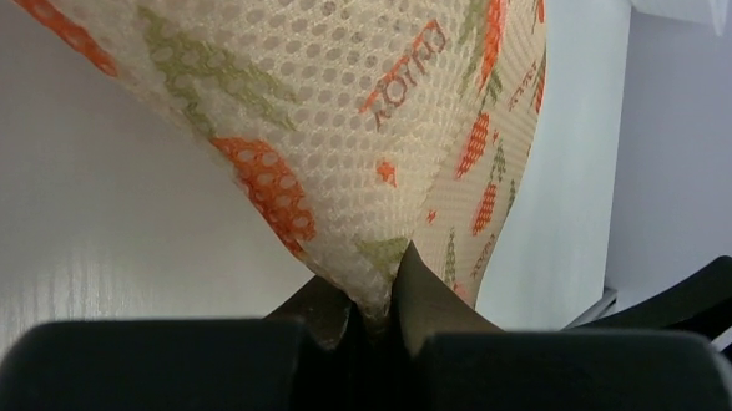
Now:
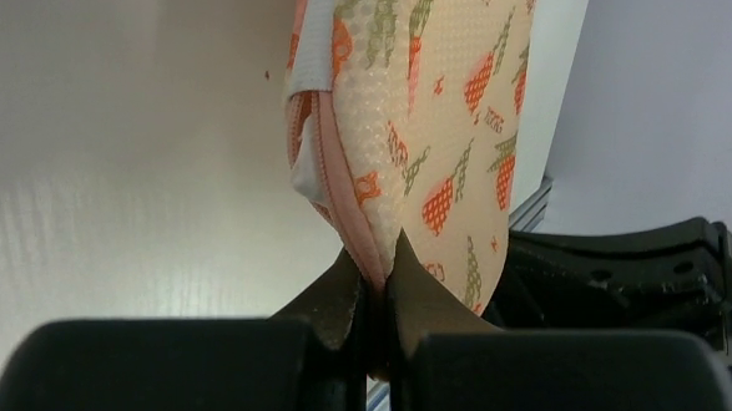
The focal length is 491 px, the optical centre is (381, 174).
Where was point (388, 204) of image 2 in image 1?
moved
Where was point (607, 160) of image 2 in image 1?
[672, 265]
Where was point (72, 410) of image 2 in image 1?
on the gripper
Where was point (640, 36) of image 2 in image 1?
[680, 138]
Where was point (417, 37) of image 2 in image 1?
hidden
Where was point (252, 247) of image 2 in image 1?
hidden
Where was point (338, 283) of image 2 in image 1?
on the gripper
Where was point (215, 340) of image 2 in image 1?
on the gripper
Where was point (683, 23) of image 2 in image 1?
[722, 121]
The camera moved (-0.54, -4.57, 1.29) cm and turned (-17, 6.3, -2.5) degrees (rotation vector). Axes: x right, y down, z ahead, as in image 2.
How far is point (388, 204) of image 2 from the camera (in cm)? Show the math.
Same point in image 1: it moved, so can't triangulate
Depth by eye ≈ 10.1 cm
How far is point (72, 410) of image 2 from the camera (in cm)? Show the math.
Same point in image 1: it moves with the camera, so can't triangulate
Depth by eye ≈ 3.1 cm
